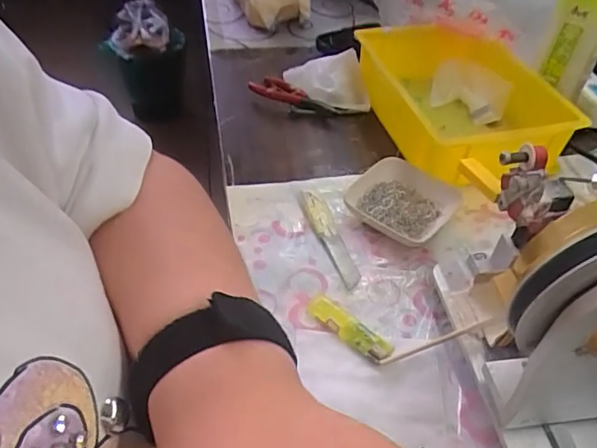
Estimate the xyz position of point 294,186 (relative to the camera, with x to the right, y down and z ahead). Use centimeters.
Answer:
(-0.4, -4.0, 56.2)

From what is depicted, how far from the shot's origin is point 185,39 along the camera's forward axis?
1.452m

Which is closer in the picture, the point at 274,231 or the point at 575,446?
the point at 575,446

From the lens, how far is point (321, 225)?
0.515 meters

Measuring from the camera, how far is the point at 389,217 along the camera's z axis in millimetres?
517

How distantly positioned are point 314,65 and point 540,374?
0.500 meters

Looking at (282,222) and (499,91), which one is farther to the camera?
(499,91)

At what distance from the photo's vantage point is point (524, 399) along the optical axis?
1.088 ft

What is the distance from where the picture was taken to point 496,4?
1.928ft

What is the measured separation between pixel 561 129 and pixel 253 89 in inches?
13.88

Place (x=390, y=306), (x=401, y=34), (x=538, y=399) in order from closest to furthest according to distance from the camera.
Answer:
(x=538, y=399)
(x=390, y=306)
(x=401, y=34)

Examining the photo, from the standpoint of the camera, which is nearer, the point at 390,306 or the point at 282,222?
the point at 390,306

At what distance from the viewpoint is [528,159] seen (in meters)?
0.382

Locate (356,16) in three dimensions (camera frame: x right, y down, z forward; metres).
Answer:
(0.099, -0.350, 0.891)

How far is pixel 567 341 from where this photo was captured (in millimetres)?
283

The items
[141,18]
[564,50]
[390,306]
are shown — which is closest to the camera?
[390,306]

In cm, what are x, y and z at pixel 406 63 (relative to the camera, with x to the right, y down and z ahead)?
(14.9, -22.1, 72.7)

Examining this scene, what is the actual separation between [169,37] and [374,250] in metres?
1.220

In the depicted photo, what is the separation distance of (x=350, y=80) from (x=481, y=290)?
35.0 cm

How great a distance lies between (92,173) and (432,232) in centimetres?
34.1

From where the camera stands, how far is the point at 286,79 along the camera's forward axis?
676 millimetres

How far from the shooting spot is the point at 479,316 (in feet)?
1.378
